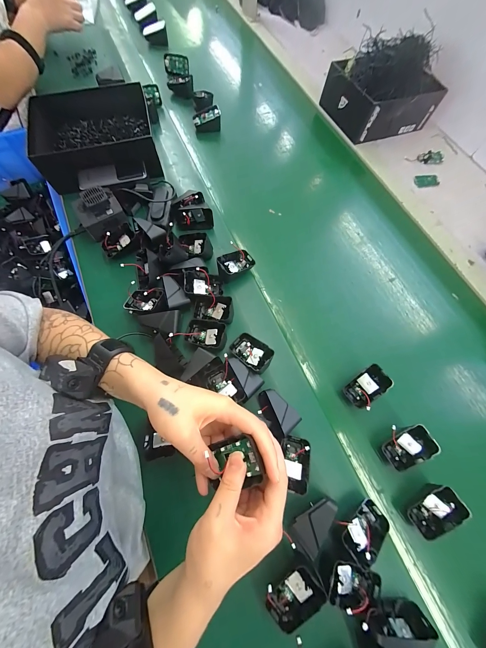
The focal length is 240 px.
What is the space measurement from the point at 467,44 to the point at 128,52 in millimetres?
934

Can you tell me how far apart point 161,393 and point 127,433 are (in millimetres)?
169

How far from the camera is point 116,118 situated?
21.75 inches

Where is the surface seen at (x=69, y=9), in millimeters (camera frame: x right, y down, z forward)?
(-432, -785, 607)

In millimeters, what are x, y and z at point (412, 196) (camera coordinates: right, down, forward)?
(407, -307, 583)

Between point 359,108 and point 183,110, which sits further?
point 183,110

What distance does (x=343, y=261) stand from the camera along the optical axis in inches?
20.12

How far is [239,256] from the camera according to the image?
1.514 feet

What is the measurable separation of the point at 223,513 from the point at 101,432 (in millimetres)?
146

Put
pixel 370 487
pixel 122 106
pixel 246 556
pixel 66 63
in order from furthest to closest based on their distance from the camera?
1. pixel 66 63
2. pixel 122 106
3. pixel 370 487
4. pixel 246 556

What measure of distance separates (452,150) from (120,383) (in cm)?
94.8

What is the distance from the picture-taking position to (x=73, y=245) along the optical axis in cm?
48.8

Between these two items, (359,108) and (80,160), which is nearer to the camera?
(80,160)

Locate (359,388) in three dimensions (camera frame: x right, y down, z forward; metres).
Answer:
(0.187, 0.103, 0.391)

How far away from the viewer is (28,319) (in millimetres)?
282

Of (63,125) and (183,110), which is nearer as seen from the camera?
(63,125)

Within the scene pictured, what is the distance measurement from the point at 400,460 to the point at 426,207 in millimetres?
557

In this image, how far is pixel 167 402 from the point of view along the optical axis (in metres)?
0.230

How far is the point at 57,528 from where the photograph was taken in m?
0.182

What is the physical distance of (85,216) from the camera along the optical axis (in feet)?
1.501

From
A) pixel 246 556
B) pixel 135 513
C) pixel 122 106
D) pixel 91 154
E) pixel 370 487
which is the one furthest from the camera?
pixel 122 106

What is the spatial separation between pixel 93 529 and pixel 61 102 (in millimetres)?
778

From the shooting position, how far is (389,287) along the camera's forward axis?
1.597 feet
